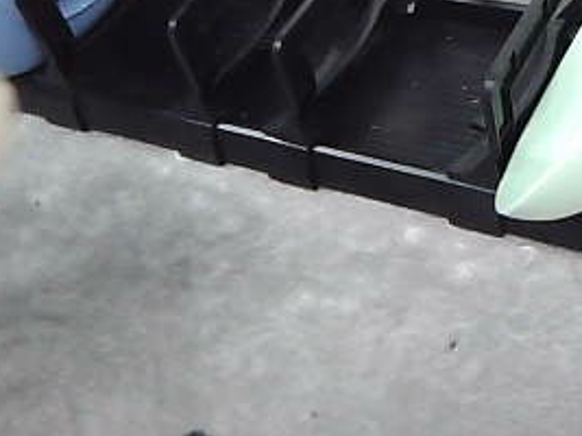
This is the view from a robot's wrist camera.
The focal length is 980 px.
From the viewpoint, the spot at (380, 110) is farther than the spot at (282, 434) by approximately 3.2 in.
From the viewpoint, the spot at (354, 33) is farther than the spot at (275, 57) by approximately 2.7 in.
From the viewpoint, the spot at (92, 29) is farther than the spot at (195, 293) by approximately 3.2 in.
The spot at (295, 92) is at a depth of 15.7 in.
Measured in 3D, the distance from the spot at (275, 57) to the spot at (354, 33) is 3.2 in.
